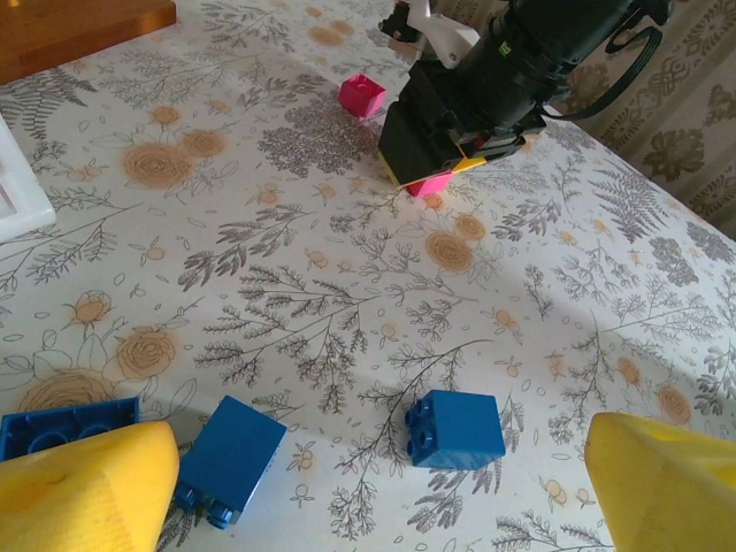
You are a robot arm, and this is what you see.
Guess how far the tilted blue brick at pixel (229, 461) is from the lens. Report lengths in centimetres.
18.3 centimetres

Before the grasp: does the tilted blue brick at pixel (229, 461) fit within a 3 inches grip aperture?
yes

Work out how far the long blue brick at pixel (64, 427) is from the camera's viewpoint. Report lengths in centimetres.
18.3 centimetres

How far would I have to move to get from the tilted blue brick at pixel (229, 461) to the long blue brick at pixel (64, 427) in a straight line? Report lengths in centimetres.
7.0 centimetres

